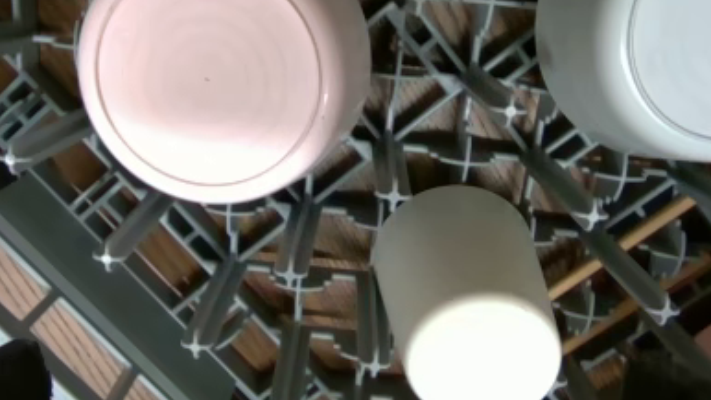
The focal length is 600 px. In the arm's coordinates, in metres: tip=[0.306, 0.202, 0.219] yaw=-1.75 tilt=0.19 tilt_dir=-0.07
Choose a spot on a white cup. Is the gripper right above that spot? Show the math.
White cup: pixel (465, 292)
Where the gripper would land: (342, 151)
Error right in the image ≈ 0.044 m
Error up in the image ≈ -0.041 m
Image right, in the arm's axes = (cos(yaw), sin(yaw)) = (cos(-1.75), sin(-1.75)) = (-0.178, -0.984)
Image up, in the arm's axes = (-sin(yaw), cos(yaw)) = (0.984, -0.178)
Move = error right * image right + error up * image up = 0.044 * (-0.178, -0.984) + (-0.041) * (0.984, -0.178) = (-0.048, -0.036) m
Goal = tip + move = (0.306, 0.202) + (-0.048, -0.036) = (0.258, 0.166) m
Length of the move = sqrt((-0.048)^2 + (-0.036)^2) = 0.060 m
Lined up (within 0.02 m)? 0.060 >= 0.02, so no
